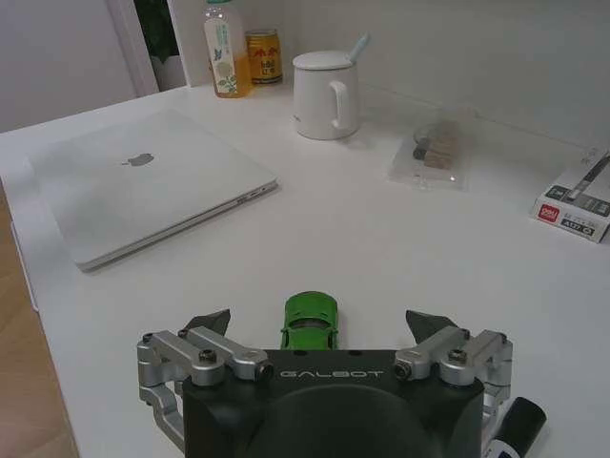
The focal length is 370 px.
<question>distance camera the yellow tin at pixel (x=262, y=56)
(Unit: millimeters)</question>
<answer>About 633 mm.</answer>
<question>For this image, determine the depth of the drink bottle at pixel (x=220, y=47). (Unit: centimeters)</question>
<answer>About 58.2 cm.</answer>
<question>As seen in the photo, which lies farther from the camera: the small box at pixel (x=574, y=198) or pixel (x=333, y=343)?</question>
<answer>The small box at pixel (x=574, y=198).</answer>
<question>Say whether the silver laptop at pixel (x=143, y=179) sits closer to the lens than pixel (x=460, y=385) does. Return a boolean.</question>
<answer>False</answer>
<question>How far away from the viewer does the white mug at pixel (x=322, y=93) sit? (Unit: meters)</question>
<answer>About 0.440 m.</answer>
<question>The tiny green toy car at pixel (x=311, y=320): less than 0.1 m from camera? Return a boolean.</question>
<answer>False</answer>
